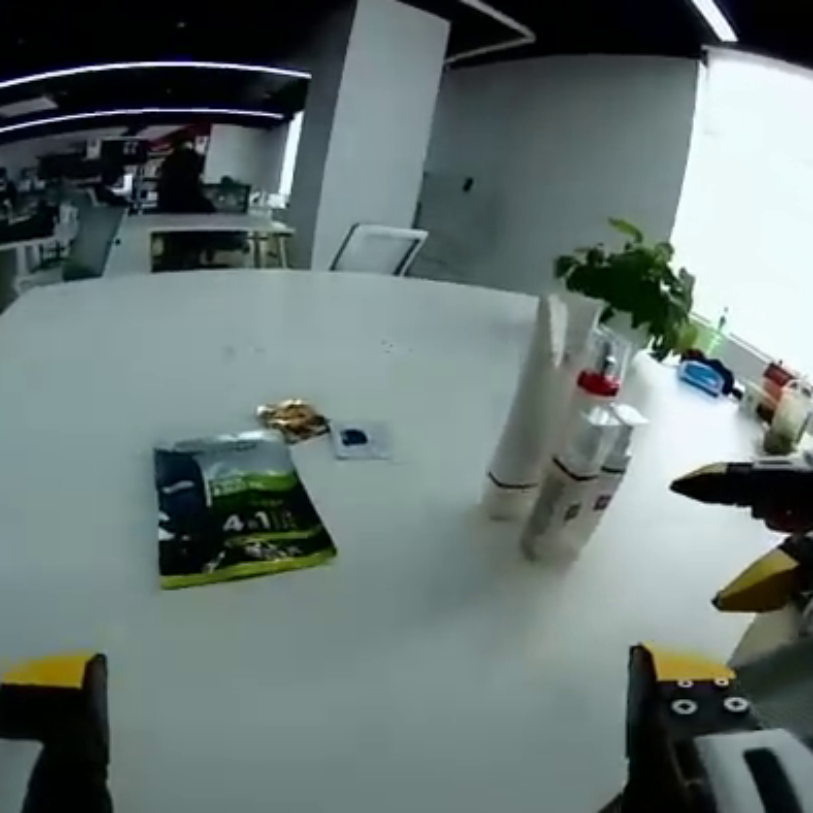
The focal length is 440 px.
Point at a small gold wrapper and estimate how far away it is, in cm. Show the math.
Position in the image: (296, 417)
Edge pixels: (265, 426), (322, 415)
Size in pixels = sqrt((322 - 265)^2 + (426 - 415)^2) = 58 px
Physical size: about 5.9 cm
Depth = focal length * physical size / size in pixels = 440 * 5.9 / 58 = 44.8 cm
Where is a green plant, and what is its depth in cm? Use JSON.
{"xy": [634, 277], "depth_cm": 78.8}
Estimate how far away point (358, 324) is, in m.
0.726
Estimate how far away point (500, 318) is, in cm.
99.0
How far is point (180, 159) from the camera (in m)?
3.137
